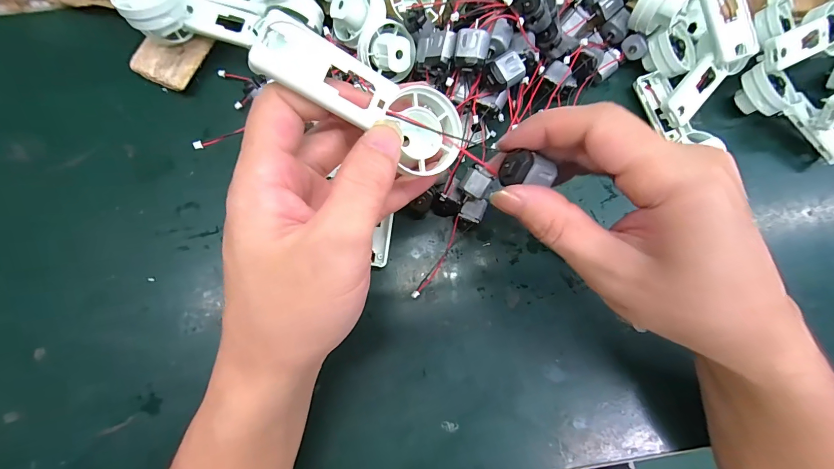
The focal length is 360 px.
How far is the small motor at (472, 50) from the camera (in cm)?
22.1
